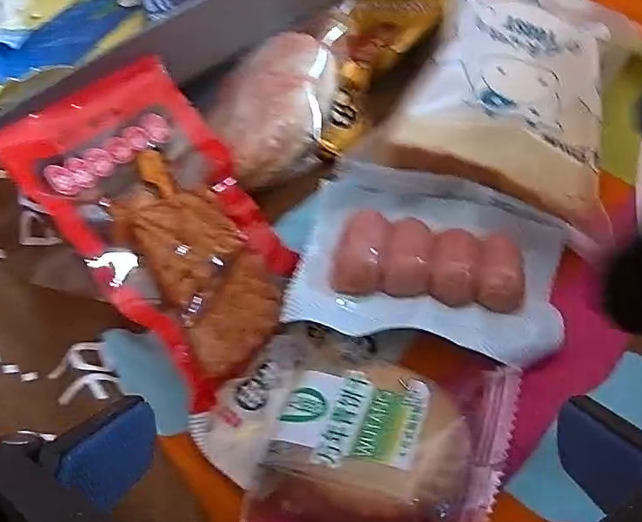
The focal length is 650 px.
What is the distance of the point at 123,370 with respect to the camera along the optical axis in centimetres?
21.3

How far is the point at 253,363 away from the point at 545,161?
4.71 inches

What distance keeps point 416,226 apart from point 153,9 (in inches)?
6.64

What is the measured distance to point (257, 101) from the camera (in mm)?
251

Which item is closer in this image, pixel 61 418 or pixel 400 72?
pixel 61 418

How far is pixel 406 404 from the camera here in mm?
172

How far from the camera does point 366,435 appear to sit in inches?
6.45

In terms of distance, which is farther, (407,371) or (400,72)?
(400,72)

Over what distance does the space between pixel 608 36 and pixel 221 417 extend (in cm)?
21.7

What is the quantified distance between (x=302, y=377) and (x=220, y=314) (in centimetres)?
4.1

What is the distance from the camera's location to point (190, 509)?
17.1cm

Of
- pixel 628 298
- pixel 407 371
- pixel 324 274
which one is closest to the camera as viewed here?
pixel 628 298

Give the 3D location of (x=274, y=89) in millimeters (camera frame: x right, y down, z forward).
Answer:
(-18, -67, 247)

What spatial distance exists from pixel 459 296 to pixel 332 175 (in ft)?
0.234

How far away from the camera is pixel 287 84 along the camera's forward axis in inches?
9.60

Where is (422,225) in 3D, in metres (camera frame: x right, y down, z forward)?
(0.034, -0.012, 0.218)

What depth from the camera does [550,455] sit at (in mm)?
170

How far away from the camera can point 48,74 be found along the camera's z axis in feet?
0.806

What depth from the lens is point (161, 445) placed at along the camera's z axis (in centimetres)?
18.8

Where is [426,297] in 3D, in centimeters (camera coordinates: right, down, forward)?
(3.3, 1.2, 20.3)

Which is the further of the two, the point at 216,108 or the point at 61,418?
the point at 216,108

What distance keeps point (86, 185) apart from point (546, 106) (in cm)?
17.1

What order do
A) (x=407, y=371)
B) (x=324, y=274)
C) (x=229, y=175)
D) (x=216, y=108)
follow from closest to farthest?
1. (x=407, y=371)
2. (x=324, y=274)
3. (x=229, y=175)
4. (x=216, y=108)
